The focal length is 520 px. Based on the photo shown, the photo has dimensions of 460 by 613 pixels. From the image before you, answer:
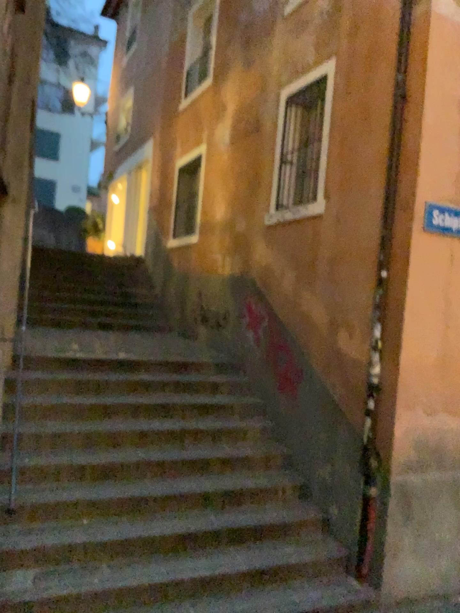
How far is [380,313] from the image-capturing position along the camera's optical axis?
3.91 m

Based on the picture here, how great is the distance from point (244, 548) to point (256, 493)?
1.98 feet

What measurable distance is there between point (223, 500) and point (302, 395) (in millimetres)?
1190

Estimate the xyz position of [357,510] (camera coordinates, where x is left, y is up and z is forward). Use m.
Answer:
(-0.97, -1.60, 3.93)

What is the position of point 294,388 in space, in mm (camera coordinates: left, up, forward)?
(-621, -835, 4895)

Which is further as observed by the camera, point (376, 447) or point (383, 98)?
point (383, 98)

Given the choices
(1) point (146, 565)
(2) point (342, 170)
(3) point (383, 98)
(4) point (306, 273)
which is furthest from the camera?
(4) point (306, 273)

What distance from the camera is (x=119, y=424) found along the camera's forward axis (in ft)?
14.7

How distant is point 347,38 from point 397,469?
3.64 m

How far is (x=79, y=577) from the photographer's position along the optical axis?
10.6ft

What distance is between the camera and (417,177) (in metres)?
3.85

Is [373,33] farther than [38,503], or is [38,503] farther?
[373,33]

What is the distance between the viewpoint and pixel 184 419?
481 centimetres

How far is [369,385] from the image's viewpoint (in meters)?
3.99

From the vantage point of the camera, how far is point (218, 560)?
358 centimetres

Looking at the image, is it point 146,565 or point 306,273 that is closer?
point 146,565

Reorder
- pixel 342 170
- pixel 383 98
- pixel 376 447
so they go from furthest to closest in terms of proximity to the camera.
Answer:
pixel 342 170 → pixel 383 98 → pixel 376 447

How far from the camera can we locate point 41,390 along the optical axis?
4469 mm

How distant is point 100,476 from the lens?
4020mm

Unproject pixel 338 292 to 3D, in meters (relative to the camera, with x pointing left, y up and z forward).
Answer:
(-0.93, 0.07, 4.44)

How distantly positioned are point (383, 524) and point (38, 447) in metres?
2.72

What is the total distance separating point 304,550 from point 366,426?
3.41ft

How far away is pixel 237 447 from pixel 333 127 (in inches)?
120
